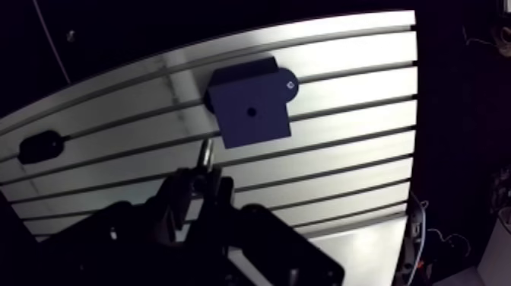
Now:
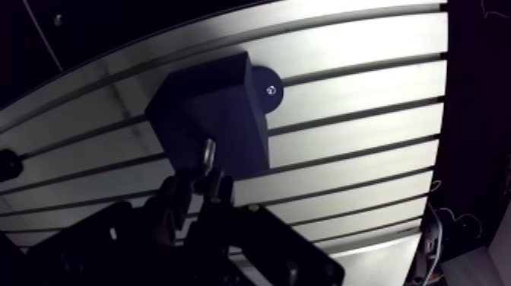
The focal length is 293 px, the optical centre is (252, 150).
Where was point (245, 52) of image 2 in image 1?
[273, 57]
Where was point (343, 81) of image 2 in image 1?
[340, 81]
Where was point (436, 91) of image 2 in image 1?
[410, 90]
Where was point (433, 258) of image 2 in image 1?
[419, 241]
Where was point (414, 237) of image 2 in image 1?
[401, 219]
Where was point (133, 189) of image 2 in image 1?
[166, 169]
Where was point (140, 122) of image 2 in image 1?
[186, 108]
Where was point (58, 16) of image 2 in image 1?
[71, 32]
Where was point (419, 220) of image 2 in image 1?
[404, 204]
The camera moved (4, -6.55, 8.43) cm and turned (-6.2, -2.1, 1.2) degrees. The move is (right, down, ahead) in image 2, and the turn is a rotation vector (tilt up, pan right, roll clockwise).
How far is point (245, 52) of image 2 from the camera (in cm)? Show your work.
Match in image 1: (273, 57)
Lens distortion: small
Corrected for the turn = (273, 57) rotated by (6.2, 2.1, -1.2) degrees = (283, 20)
Shift in x = 283 − 245 = 38 px
Pixels from centre = 283 − 252 = 31 px
Depth = (focal length × move right − pixels from centre × move ahead) / shift = (293 × 4 − 31 × 8.43) / 38 = (1172 − 261.33) / 38 = 910.67 / 38 = 24.0 cm
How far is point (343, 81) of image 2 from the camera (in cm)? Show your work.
Match in image 1: (340, 81)
Lens distortion: too large to triangulate
Depth ≈ 25.5 cm
